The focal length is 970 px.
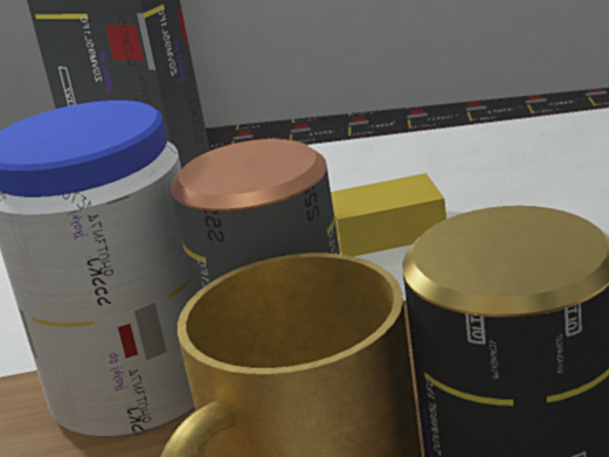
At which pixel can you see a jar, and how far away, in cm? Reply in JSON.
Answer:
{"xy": [95, 262], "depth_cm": 40.6}

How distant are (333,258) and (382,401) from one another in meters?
0.066

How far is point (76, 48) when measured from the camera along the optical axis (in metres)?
0.571

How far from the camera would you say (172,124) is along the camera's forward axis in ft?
1.861

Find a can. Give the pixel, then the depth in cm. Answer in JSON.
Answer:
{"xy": [519, 375], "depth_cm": 31.1}

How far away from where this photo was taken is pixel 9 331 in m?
0.560

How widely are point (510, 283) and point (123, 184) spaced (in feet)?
0.569

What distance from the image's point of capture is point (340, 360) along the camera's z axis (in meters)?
0.306

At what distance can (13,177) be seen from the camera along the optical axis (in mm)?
396

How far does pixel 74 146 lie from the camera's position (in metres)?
0.405

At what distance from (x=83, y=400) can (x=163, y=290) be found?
63 millimetres

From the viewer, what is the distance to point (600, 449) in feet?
1.090

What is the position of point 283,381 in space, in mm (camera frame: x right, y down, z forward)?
(-7, 48, 305)

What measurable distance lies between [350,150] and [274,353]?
14.46 inches

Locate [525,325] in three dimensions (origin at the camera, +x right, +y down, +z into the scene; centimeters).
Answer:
(6.9, 3.0, 30.2)

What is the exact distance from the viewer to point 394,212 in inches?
22.50
